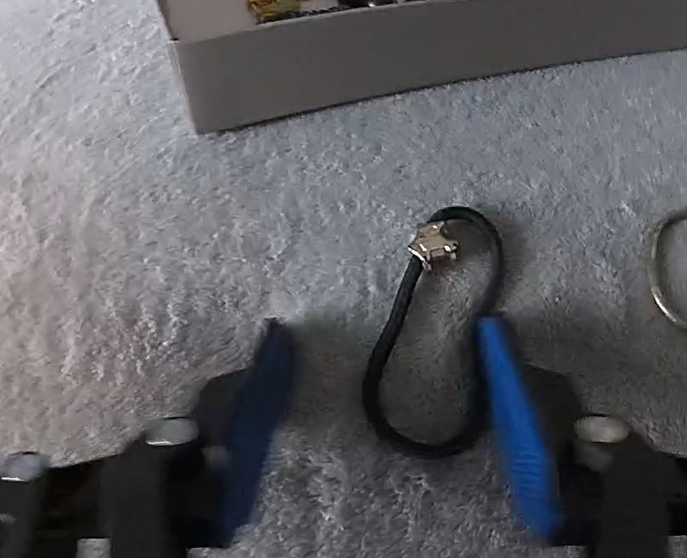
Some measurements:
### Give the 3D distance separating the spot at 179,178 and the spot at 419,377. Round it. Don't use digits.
Nine centimetres.

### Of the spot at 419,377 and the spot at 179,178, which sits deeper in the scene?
The spot at 179,178.

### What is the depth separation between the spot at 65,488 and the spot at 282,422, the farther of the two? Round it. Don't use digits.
Four centimetres.

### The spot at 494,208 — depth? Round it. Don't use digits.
Fourteen centimetres.

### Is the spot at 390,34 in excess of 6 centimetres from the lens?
Yes.

